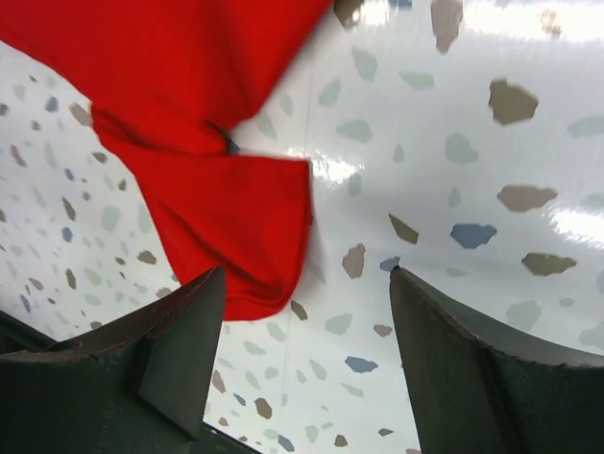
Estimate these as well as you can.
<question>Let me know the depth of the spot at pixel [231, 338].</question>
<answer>26.2 centimeters</answer>
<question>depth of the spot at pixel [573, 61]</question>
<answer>13.1 centimeters</answer>
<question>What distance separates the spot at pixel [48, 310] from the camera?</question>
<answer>37.1 centimeters</answer>
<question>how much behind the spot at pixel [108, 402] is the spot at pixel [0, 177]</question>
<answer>26.4 centimeters</answer>
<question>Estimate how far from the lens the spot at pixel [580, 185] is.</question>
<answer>14.2 centimeters</answer>
